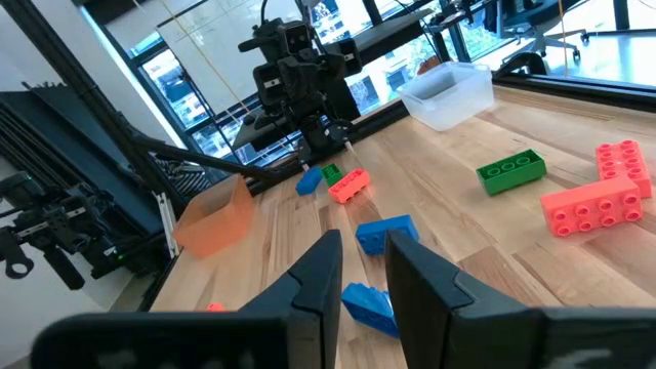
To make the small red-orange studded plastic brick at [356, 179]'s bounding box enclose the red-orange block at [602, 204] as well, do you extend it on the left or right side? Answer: Right.
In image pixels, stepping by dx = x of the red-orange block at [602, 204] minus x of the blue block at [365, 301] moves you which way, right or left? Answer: Right.
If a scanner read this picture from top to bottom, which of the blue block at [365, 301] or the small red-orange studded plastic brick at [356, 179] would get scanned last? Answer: The blue block.
